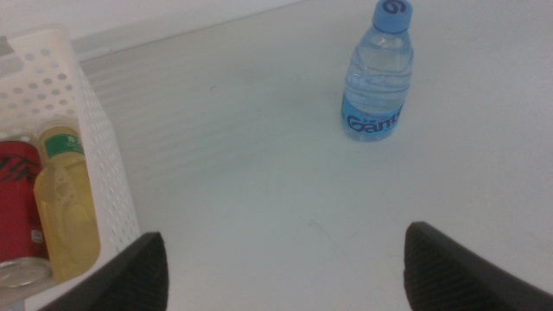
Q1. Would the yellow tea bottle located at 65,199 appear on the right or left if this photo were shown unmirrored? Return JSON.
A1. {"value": "left"}

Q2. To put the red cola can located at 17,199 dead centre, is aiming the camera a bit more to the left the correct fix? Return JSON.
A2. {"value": "yes"}

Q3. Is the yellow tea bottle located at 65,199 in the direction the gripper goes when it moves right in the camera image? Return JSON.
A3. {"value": "no"}

